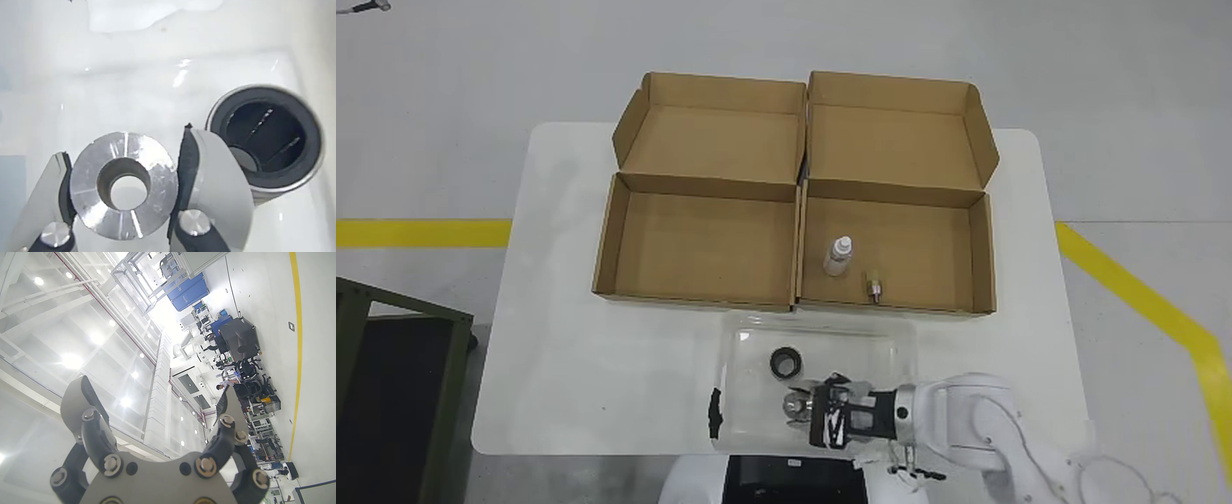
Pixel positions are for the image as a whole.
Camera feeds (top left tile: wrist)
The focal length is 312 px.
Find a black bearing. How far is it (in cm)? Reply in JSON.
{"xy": [268, 144], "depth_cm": 16.3}
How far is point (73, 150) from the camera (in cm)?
21.9
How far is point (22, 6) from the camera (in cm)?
17.0
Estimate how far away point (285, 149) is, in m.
0.151
